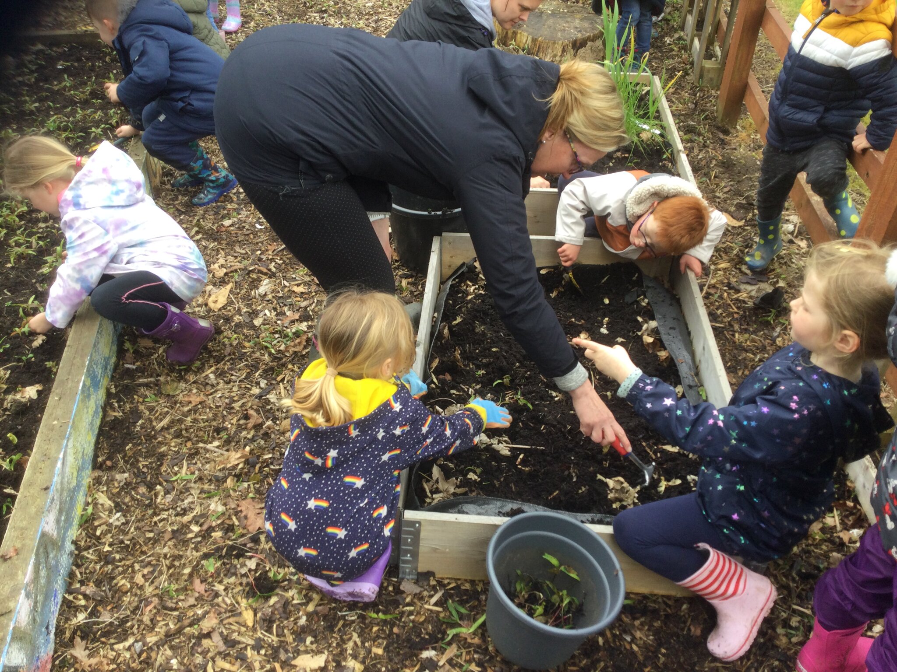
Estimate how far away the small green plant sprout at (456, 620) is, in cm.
209.2
